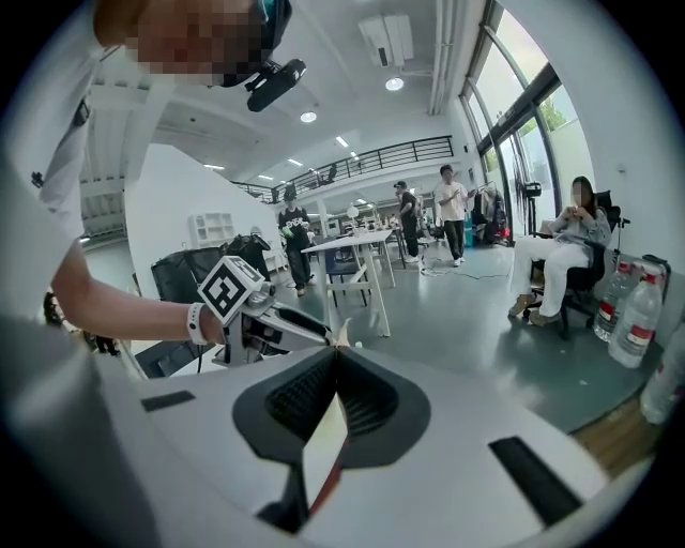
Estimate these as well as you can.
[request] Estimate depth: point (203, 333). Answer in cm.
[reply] Approximately 20.4 centimetres
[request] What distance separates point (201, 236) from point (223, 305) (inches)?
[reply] Approximately 155.4 inches
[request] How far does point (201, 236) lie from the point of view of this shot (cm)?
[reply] Approximately 281.1 centimetres
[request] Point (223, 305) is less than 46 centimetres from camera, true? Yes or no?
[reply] Yes
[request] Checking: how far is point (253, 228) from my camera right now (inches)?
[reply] Approximately 163.5 inches
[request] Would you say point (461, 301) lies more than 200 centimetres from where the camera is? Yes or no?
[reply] No
